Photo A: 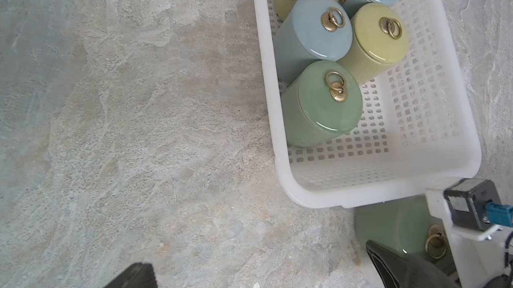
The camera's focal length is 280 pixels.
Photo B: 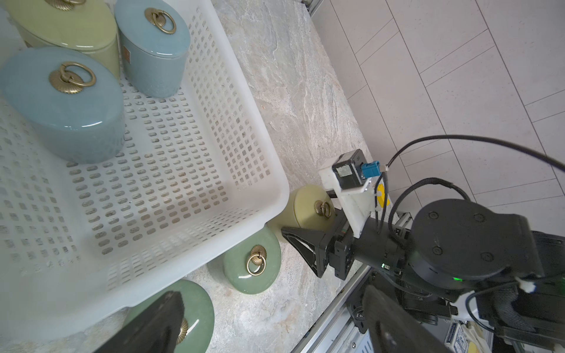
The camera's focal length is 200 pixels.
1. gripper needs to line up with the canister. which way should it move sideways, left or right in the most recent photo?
left
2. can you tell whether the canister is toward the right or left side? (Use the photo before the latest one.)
right
